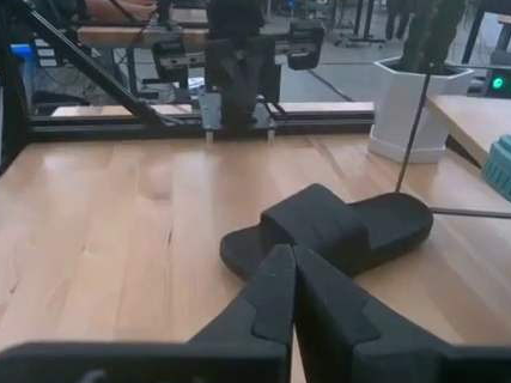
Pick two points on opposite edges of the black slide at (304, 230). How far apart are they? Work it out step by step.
True size ≈ 21.5 cm
Opposite edges: (231, 232), (429, 228)
Size in the image = sqrt((429 - 231)^2 + (232 - 228)^2) = 198 px
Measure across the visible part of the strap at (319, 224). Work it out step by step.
True size ≈ 10.2 cm
Opposite edges: (265, 210), (368, 237)
Size in the image = sqrt((368 - 265)^2 + (237 - 210)^2) = 106 px
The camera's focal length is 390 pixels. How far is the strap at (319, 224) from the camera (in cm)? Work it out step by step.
Distance from the camera = focal length * true size / size in the image = 390 * 10.2 / 106 = 37.5 cm
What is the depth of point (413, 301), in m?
0.360
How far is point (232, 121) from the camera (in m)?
0.682
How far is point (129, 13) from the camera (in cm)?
183.5
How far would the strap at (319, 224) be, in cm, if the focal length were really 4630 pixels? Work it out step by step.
Distance from the camera = focal length * true size / size in the image = 4630 * 10.2 / 106 = 445.5 cm
